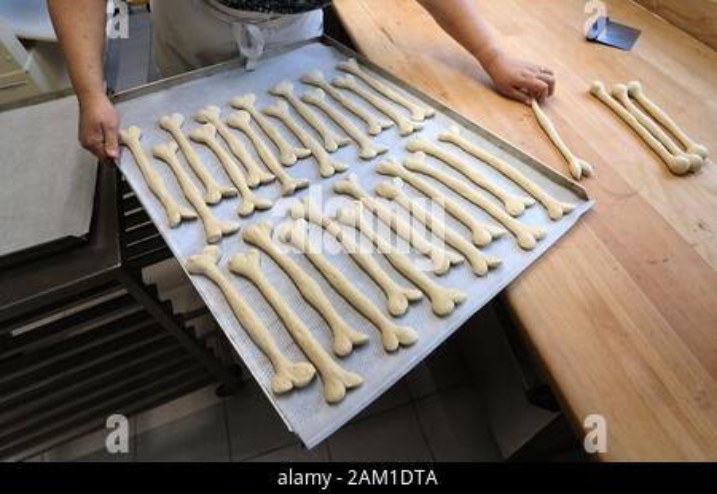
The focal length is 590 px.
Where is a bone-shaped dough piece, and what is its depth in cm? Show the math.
Location: (297, 329)
Endpoints: (238, 254), (344, 395)
Size in pixels = sqrt((344 - 238)^2 + (395 - 254)^2) = 176 px
Physical size ≈ 23.7 cm
Depth = focal length * physical size / size in pixels = 590 * 23.7 / 176 = 79.4 cm
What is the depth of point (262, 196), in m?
0.988
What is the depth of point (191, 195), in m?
0.966
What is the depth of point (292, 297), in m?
0.846
